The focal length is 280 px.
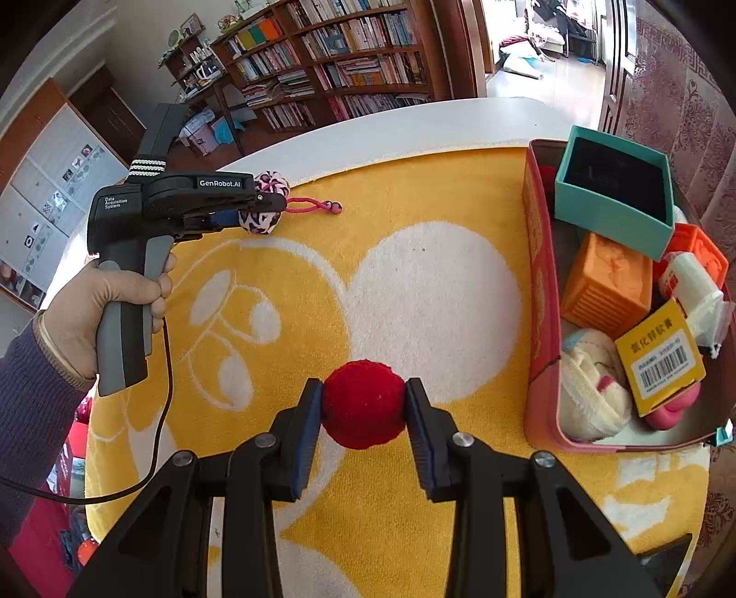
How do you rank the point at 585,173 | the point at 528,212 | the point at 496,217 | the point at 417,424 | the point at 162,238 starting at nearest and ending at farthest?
1. the point at 417,424
2. the point at 585,173
3. the point at 162,238
4. the point at 528,212
5. the point at 496,217

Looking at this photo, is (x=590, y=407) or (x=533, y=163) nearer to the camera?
(x=590, y=407)

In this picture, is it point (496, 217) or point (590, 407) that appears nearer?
point (590, 407)

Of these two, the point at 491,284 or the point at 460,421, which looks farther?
the point at 491,284

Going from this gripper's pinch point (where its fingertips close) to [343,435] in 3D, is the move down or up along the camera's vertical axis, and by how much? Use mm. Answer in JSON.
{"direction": "down", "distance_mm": 20}

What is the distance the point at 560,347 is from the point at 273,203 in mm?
244

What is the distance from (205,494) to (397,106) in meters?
1.813

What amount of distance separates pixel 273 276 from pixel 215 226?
0.078 metres

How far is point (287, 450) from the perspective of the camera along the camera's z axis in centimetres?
7.6

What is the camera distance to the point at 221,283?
0.957 feet

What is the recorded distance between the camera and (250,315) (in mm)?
254

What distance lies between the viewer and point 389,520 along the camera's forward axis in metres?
0.140

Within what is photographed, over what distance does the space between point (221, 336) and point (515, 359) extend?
256mm

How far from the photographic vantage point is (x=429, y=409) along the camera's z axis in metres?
0.099

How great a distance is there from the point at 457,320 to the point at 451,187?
0.143 metres

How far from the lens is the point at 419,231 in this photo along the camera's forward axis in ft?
0.777

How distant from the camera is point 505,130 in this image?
28.0 centimetres

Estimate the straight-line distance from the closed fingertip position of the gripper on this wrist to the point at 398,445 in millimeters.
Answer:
61

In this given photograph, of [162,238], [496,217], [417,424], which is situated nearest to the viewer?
[417,424]

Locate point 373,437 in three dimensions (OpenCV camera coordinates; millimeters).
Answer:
(5, 56, 119)

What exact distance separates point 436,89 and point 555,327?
1.543 meters

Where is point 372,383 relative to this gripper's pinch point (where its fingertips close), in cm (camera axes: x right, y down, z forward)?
(0.4, -0.6, -0.8)

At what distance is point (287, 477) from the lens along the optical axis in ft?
0.222

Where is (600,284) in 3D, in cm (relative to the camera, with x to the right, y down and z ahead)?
(13.1, -1.6, 11.3)

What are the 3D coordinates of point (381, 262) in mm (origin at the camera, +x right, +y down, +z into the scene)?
(16, -42, 233)

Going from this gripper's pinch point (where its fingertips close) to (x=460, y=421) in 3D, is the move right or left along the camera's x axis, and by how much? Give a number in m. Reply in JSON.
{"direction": "right", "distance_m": 0.060}

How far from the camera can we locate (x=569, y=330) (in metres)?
0.155
